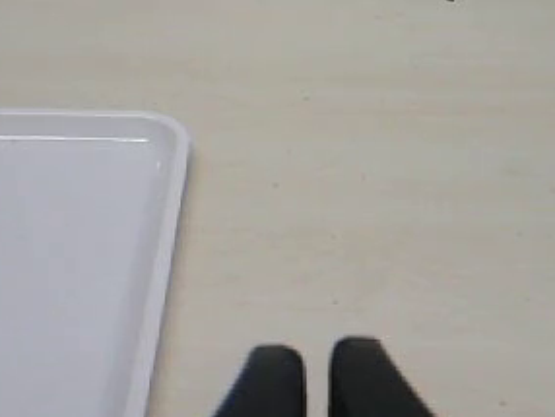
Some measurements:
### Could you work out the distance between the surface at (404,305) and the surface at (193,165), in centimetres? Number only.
15.0

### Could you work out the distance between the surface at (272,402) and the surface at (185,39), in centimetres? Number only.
55.8

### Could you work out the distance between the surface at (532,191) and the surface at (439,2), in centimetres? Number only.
23.4

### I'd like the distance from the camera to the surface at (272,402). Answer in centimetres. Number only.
9.7

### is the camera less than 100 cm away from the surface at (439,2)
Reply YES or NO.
YES

